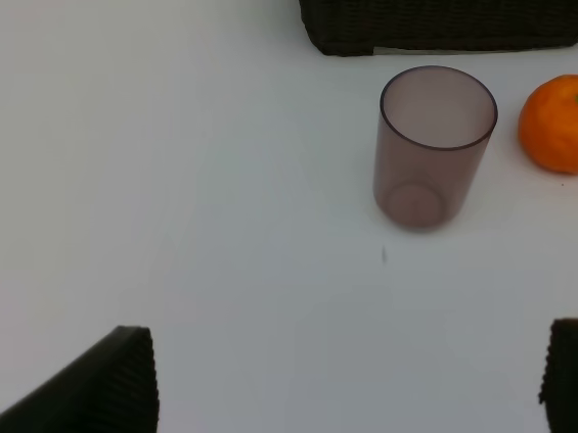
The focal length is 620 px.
### how wide the cup is? Answer in a sentence.
The cup is roughly 6 centimeters across.

### wondering how long the cup is
Answer in a sentence.
From one end to the other, the cup is roughly 11 centimeters.

### Estimate the camera's range to the cup. Answer in a sentence.
The estimated depth of the cup from the camera is 39 centimeters.

### Work out how far the orange is from the camera's viewpoint. Answer in a sentence.
From the lens, the orange is about 43 centimeters away.

### How much distance lies between the cup at (x=437, y=111) and the orange at (x=574, y=118), point to point? Answer in a sentence.
The actual distance between the cup at (x=437, y=111) and the orange at (x=574, y=118) is close to 11 centimeters.

